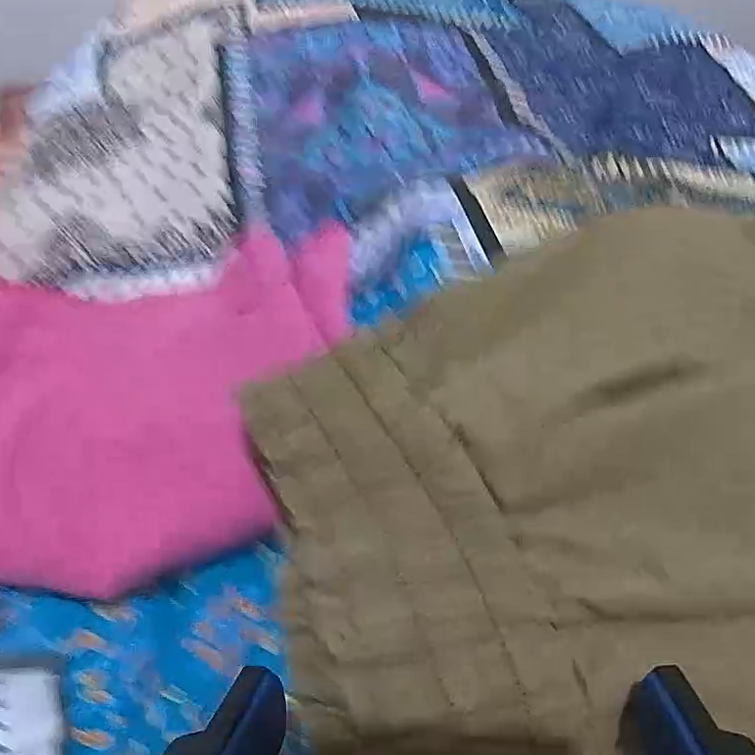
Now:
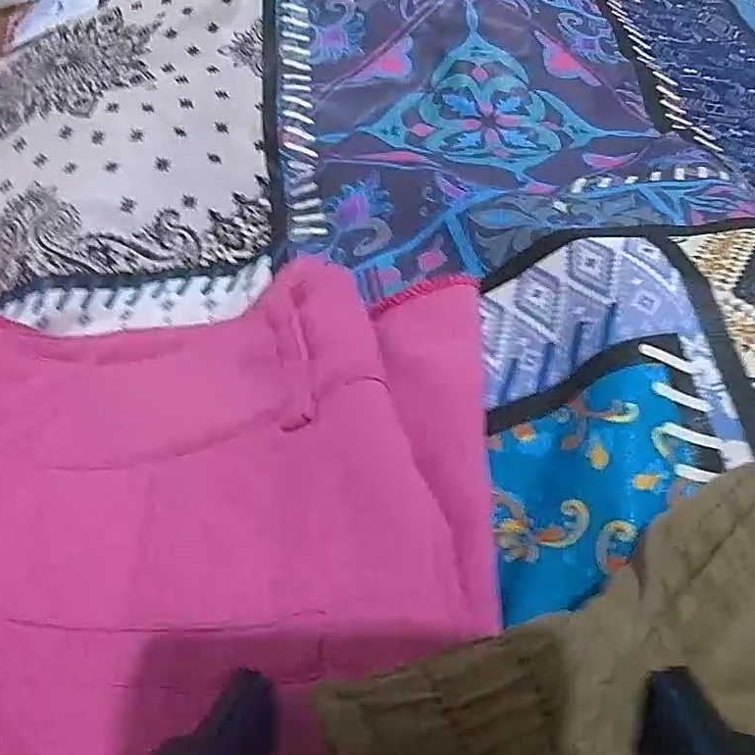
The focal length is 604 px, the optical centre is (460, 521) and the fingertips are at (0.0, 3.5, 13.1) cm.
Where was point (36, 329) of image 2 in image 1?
[84, 300]
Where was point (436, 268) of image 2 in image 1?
[330, 226]
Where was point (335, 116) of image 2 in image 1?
[274, 154]
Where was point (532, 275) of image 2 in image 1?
[379, 216]
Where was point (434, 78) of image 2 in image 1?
[339, 117]
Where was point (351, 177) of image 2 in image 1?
[285, 191]
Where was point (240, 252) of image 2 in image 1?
[217, 249]
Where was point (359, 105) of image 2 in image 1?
[289, 144]
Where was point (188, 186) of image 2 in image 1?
[178, 207]
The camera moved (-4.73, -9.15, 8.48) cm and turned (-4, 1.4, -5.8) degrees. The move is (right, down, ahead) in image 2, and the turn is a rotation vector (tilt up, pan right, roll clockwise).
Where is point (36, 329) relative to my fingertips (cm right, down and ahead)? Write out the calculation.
Same point in image 1: (84, 300)
Lens distortion: too large to triangulate
Depth ≈ 16.7 cm
Right of the camera ≈ -15.0 cm
Down from the camera ≈ -6.8 cm
Offset = (right, down, depth) − fingertips = (-15.0, -6.8, 16.7) − (0.0, 3.5, 13.1) = (-15.0, -10.3, 3.6) cm
Is that point where the fingertips would close? no
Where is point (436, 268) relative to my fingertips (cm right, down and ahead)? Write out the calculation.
Same point in image 1: (330, 226)
Lens distortion: too large to triangulate
Depth ≈ 16.8 cm
Right of the camera ≈ -0.7 cm
Down from the camera ≈ -7.5 cm
Offset = (right, down, depth) − fingertips = (-0.7, -7.5, 16.8) − (0.0, 3.5, 13.1) = (-0.7, -11.0, 3.7) cm
Is that point where the fingertips would close? no
